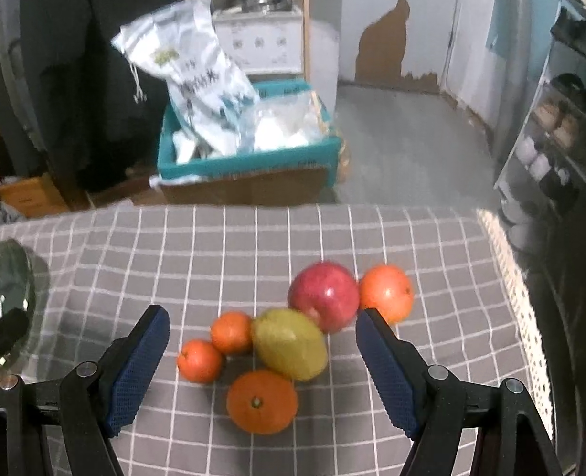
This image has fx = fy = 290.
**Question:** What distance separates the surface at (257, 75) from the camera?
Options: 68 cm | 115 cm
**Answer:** 68 cm

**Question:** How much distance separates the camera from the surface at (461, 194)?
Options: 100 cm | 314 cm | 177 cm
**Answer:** 100 cm

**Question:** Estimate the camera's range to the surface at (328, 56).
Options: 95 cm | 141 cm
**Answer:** 95 cm

